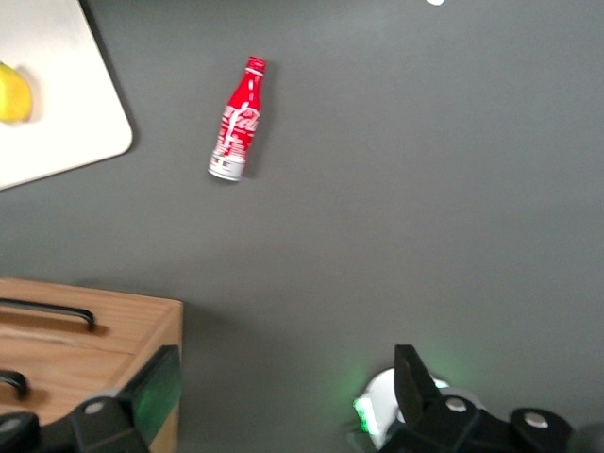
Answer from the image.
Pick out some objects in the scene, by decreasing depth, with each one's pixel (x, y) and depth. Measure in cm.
1. white tray: [78, 118]; 58.7 cm
2. red coca-cola bottle: [241, 116]; 54.2 cm
3. wooden drawer cabinet: [63, 362]; 49.3 cm

